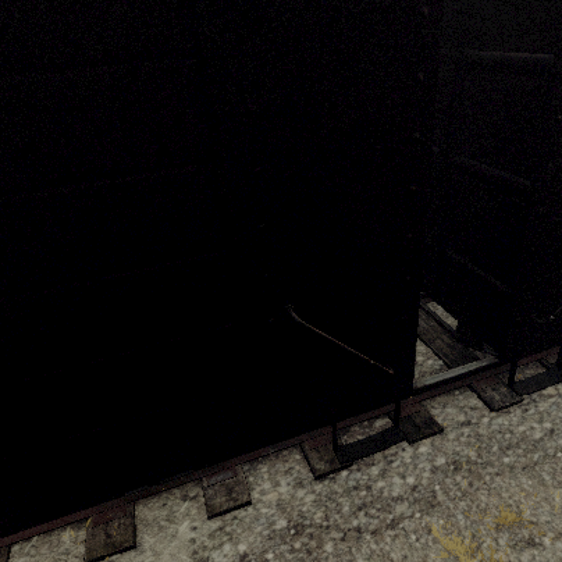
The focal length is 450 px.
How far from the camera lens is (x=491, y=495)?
435 centimetres

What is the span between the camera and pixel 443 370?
5.53 meters

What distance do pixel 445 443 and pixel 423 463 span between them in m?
0.35

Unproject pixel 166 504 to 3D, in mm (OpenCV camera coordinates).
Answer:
(-1067, 2047, 4364)

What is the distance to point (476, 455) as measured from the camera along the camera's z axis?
459 centimetres

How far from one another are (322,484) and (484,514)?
1471 millimetres

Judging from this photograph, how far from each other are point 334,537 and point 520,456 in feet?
6.70

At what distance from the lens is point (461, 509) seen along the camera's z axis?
4269 millimetres

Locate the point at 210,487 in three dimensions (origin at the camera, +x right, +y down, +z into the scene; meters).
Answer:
(-0.66, 1.92, 4.41)

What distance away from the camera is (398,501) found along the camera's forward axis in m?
4.30

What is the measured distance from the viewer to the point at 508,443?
184 inches

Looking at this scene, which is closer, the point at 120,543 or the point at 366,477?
the point at 120,543

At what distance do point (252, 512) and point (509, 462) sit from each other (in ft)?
8.37

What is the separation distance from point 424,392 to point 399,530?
4.85 ft

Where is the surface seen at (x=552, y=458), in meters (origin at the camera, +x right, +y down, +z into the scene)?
(2.72, 1.74, 4.62)

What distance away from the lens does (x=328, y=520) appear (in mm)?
4178

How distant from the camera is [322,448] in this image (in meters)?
4.67

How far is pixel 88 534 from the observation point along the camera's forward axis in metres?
4.12

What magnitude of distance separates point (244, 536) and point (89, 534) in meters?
1.35
